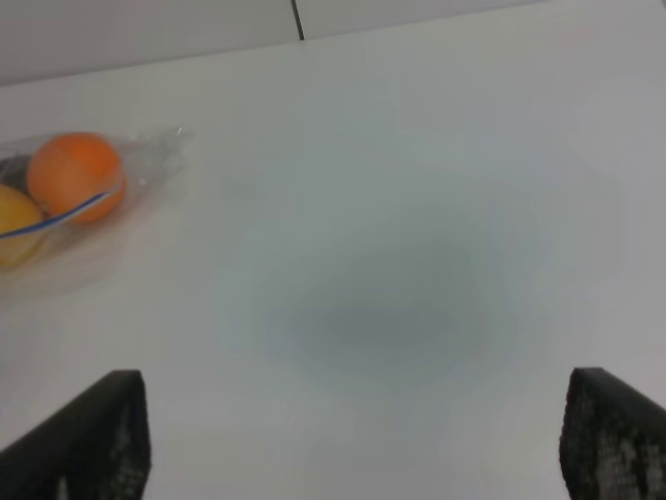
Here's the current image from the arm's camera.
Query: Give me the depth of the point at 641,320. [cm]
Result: Around 40.2 centimeters.
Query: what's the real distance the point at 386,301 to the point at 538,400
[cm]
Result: Around 12.1 centimeters.
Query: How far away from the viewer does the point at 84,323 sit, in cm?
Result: Around 49.2 centimeters.
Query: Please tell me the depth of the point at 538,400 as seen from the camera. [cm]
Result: Around 38.1 centimeters.
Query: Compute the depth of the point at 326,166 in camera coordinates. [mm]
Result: Around 551 millimeters.
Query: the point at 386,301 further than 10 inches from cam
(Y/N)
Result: Y.
